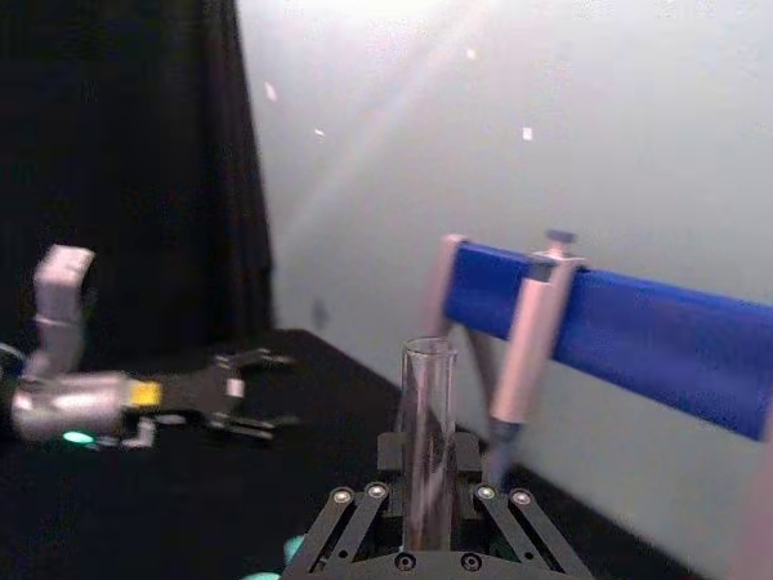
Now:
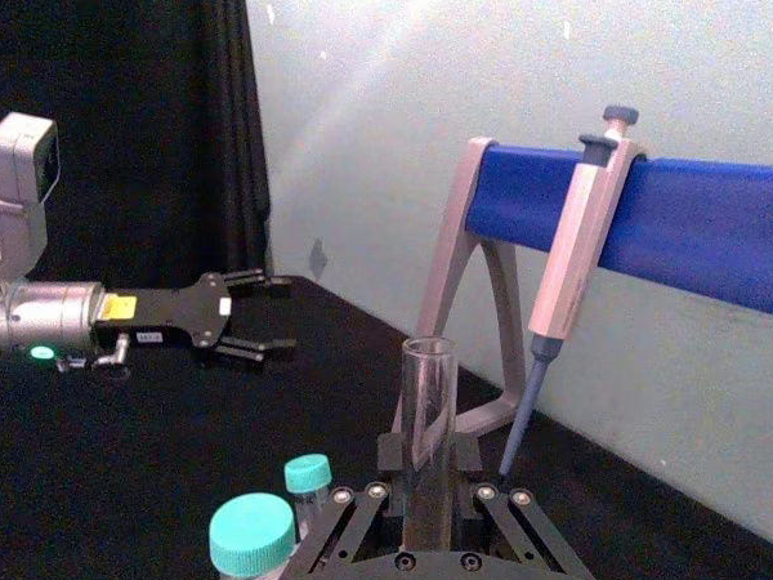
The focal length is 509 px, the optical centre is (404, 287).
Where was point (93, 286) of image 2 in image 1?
[119, 375]
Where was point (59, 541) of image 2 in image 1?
out of view
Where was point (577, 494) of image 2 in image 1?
hidden
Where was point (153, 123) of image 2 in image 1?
[164, 197]
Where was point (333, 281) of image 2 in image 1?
[333, 336]
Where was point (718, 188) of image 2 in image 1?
[638, 301]
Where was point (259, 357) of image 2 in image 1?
[268, 435]
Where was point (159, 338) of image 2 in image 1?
[177, 420]
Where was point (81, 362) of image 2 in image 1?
[109, 442]
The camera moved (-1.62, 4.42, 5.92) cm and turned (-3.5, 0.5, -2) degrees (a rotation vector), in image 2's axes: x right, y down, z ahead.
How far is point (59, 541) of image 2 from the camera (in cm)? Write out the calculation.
Same point in image 1: out of view, so can't triangulate
Depth ~ 34.8 cm
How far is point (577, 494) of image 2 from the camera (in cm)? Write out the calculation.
Same point in image 1: hidden, so can't triangulate
Depth ~ 40.7 cm
